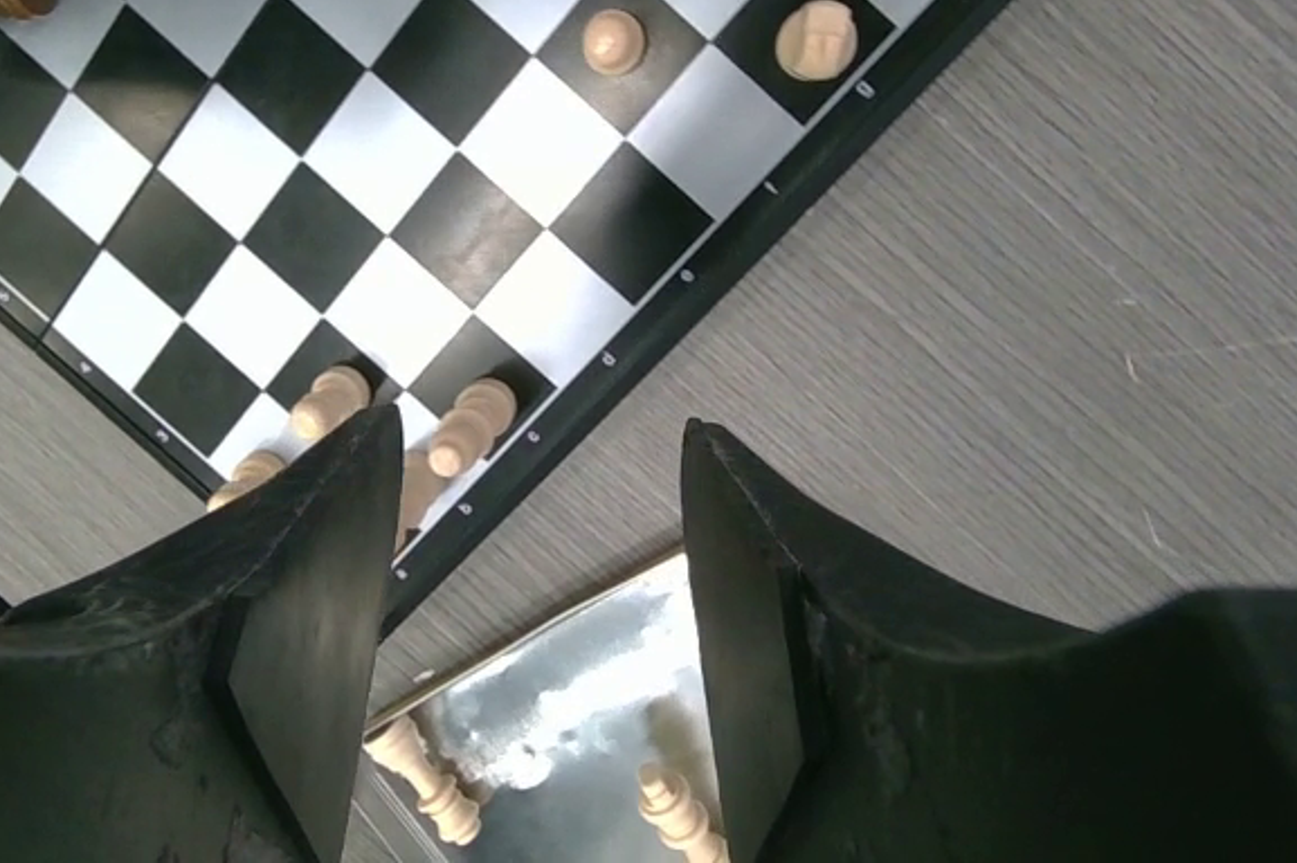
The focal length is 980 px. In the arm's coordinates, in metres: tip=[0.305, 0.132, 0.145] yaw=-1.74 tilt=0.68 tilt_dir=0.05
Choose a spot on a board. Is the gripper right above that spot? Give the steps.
Board: pixel (293, 165)
Where the gripper would land: (616, 294)
Offset right in the image ≈ -0.091 m
Offset up in the image ≈ 0.032 m
Image right, in the arm's axes = (cos(yaw), sin(yaw)) = (cos(-1.74), sin(-1.74)) = (-0.168, -0.986)
Image up, in the arm's axes = (-sin(yaw), cos(yaw)) = (0.986, -0.168)
Move = offset right · image right + offset up · image up = -0.091 · (-0.168, -0.986) + 0.032 · (0.986, -0.168) = (0.047, 0.084) m
Target = tip + move = (0.305, 0.132) + (0.047, 0.084) = (0.352, 0.216) m
Distance to move = √(0.047² + 0.084²) = 0.096 m
Lined up (within 0.02 m)? 0.096 ≥ 0.02, so no
